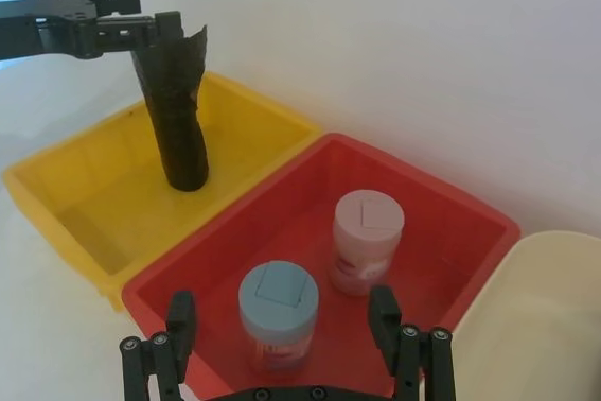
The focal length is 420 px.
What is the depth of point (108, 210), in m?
0.436
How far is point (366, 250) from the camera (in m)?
0.310
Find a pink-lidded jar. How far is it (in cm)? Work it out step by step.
Location: (369, 224)
Endpoints: (334, 237), (396, 249)
Size in the image = √((396 - 334)² + (249 - 237)²) = 63 px
Physical size ≈ 4.8 cm
Depth = focal length × physical size / size in the image = 420 × 4.8 / 63 = 32.0 cm
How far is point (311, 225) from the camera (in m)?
0.411
